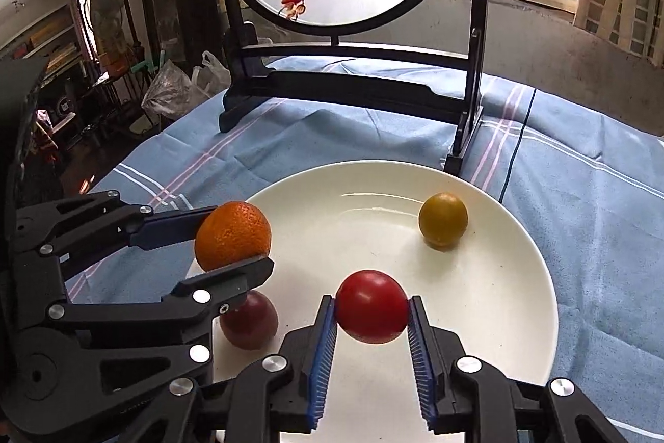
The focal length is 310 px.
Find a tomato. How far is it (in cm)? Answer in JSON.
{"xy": [372, 306], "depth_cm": 11.1}
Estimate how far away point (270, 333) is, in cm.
18.1
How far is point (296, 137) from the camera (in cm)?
37.2
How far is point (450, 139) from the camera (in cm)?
36.3
